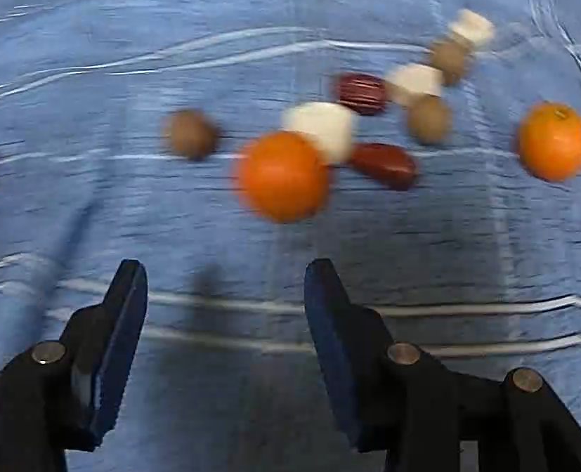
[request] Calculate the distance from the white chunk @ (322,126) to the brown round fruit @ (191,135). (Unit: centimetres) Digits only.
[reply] 5.4
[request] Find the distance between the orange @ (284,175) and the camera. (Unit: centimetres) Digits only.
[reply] 14.3
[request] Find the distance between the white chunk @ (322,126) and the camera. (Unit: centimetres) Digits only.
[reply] 16.5
